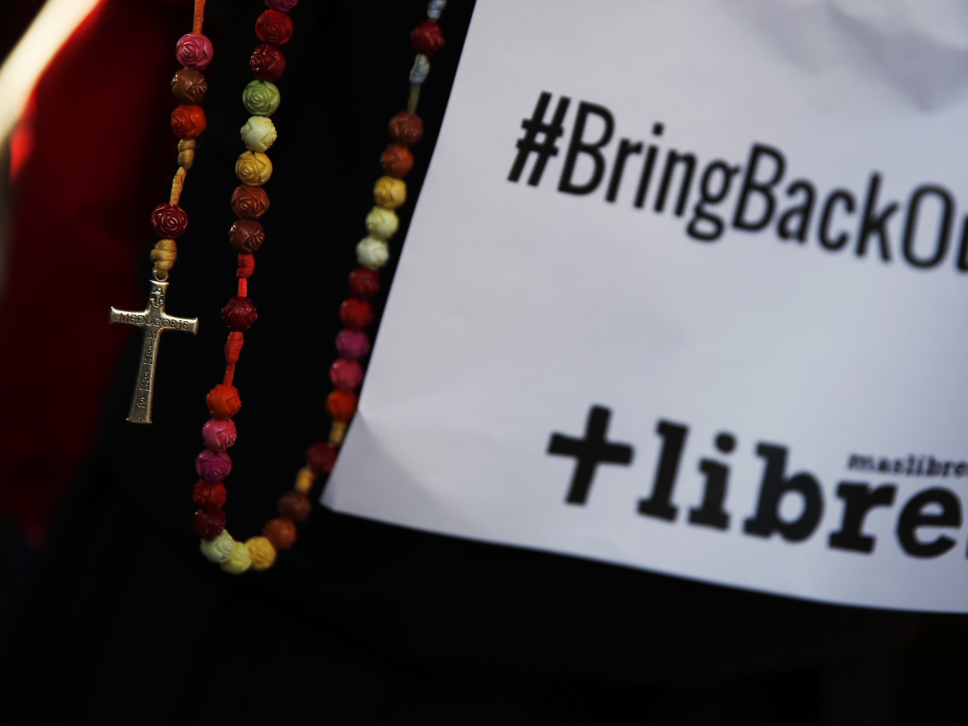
### Do you know how wide the cross pendant is?
[1] 26mm
[2] 101mm
[3] 51mm
[1] 26mm

### Longest side of the cross pendant — how long?
[1] 14mm
[2] 30mm
[3] 21mm
[4] 44mm
[4] 44mm

